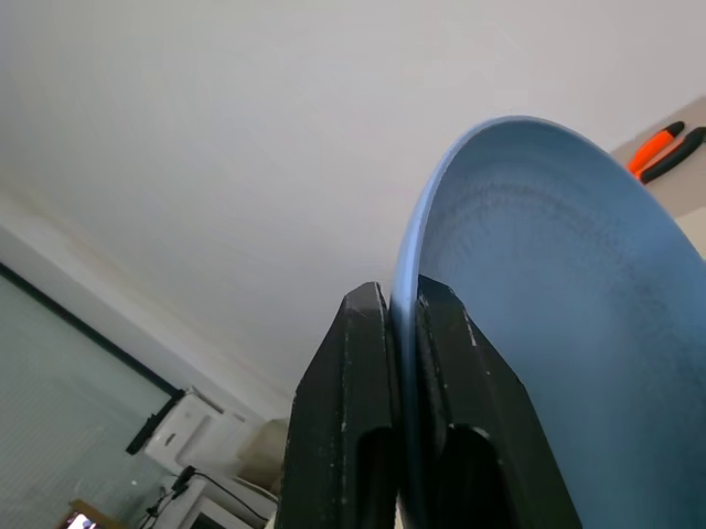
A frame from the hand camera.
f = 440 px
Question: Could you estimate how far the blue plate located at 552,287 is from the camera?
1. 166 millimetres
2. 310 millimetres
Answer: 1

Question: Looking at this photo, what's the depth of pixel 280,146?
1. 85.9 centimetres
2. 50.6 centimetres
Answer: 1

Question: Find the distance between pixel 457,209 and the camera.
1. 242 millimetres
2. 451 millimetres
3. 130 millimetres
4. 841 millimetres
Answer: 3

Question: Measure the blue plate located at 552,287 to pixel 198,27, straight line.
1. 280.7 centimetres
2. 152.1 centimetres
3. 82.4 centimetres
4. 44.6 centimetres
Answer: 3

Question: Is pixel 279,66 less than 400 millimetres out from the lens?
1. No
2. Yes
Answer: 1

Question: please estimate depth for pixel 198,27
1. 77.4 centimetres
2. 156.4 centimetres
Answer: 1

